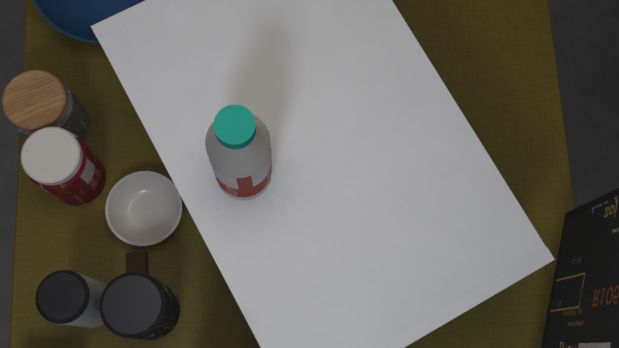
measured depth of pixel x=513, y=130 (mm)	924
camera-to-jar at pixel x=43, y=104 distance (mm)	800
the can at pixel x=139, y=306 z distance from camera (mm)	735
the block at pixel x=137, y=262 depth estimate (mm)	849
